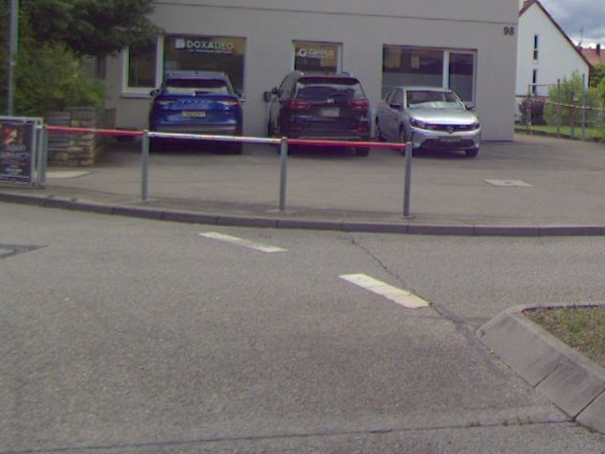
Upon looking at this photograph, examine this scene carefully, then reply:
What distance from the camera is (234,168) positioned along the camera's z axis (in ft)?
51.1

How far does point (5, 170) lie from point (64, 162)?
231cm

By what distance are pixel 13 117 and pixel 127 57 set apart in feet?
31.8

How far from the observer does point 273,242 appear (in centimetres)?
963

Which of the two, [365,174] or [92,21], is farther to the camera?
[92,21]

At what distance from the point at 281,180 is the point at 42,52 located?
573cm

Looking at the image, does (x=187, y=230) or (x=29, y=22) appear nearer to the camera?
(x=187, y=230)

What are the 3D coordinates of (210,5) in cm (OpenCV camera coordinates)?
(-223, -528, 2318)

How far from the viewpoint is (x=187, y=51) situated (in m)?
28.2

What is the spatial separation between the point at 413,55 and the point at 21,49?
46.5ft

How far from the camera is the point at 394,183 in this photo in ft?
46.0

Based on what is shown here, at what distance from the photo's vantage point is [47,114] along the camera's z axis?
17.1 m

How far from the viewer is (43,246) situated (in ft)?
31.5

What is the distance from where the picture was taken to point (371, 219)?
36.2ft

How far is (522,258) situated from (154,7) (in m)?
16.3

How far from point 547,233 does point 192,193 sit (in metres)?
4.95

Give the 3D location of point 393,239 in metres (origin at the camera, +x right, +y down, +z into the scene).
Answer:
(0.98, 0.13, 9.97)

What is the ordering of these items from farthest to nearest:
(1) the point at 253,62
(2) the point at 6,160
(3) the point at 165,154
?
(1) the point at 253,62, (3) the point at 165,154, (2) the point at 6,160

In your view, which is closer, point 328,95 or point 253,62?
point 328,95

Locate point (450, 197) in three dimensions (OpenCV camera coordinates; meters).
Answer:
(2.04, -0.38, 12.65)

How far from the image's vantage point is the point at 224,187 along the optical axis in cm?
1316

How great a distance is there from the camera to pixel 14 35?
17990mm

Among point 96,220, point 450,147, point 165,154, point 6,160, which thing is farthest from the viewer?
point 450,147
